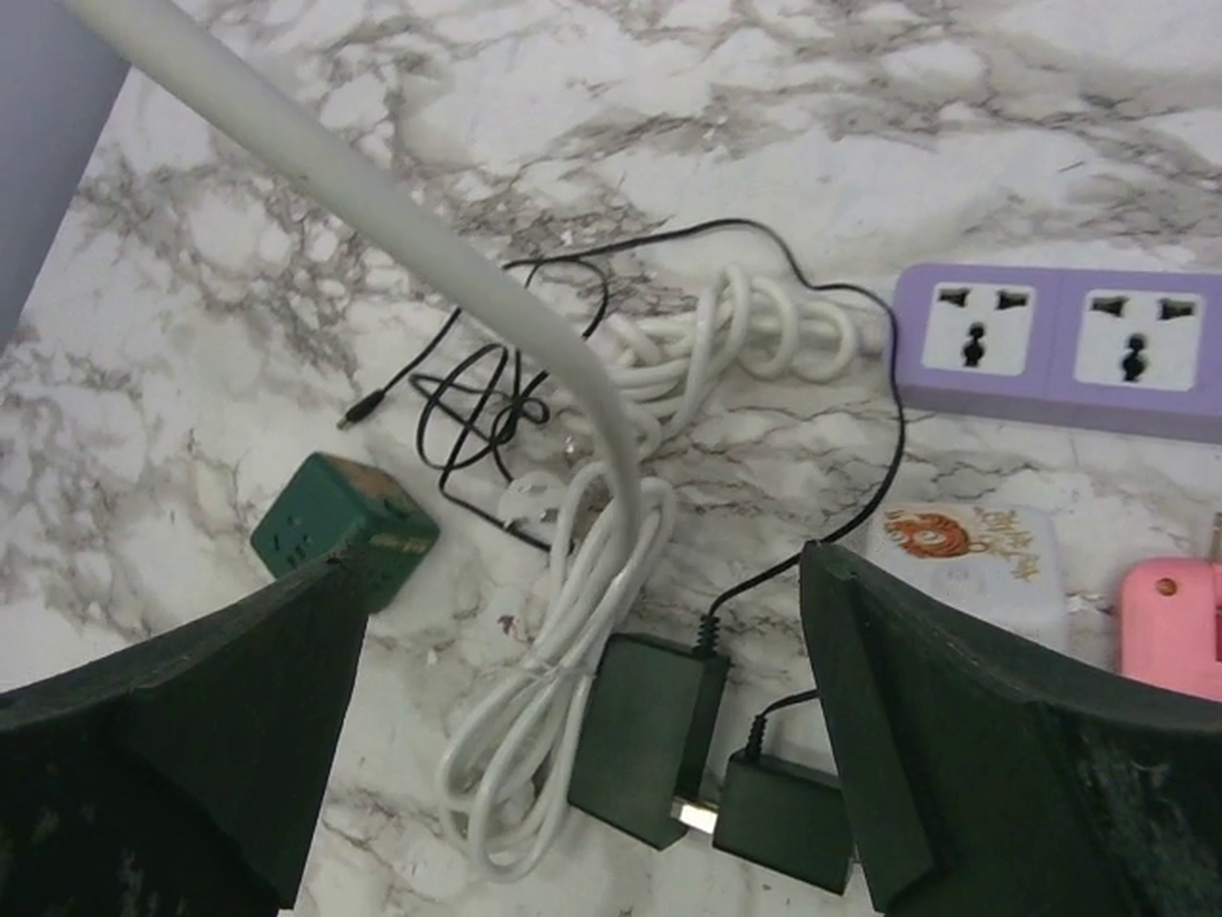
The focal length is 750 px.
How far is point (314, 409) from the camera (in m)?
0.436
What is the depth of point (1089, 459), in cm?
27.4
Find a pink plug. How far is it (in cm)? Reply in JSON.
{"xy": [1169, 597], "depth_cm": 24.2}
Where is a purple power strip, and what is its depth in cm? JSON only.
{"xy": [1045, 344], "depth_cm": 25.9}
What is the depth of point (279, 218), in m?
0.483
